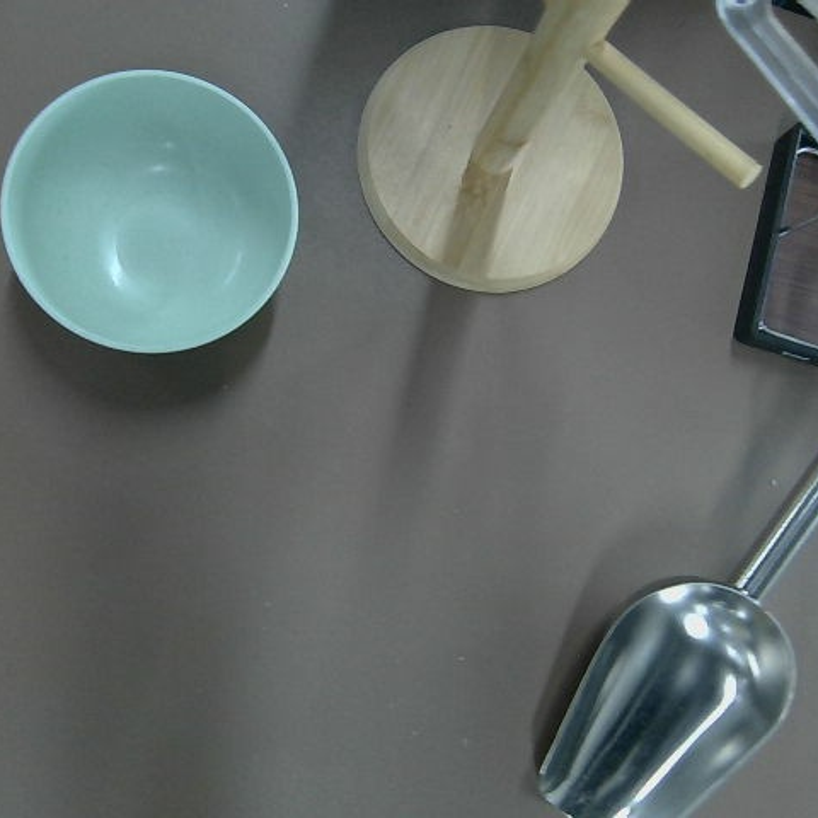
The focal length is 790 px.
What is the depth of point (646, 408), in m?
0.44
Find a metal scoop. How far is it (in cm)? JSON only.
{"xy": [687, 685], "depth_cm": 40.6}
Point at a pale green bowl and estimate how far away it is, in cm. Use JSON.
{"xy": [150, 213], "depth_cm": 41.3}
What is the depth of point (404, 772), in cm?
40.7
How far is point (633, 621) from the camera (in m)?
0.41
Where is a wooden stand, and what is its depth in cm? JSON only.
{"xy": [491, 140], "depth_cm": 39.6}
